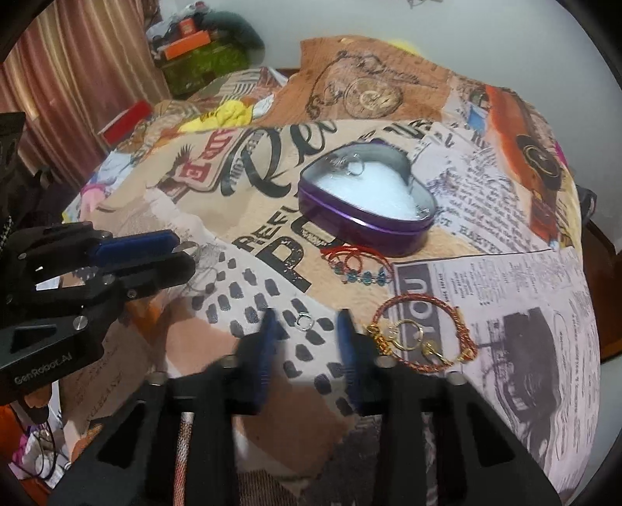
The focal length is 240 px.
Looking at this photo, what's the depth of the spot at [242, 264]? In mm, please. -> Around 155mm.
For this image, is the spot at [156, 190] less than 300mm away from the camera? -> Yes.
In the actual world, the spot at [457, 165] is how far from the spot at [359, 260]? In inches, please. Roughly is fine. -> Around 7in, point to point.
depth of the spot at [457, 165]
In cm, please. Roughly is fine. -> Somewhere near 21cm.
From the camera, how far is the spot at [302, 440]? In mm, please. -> The depth is 89mm.
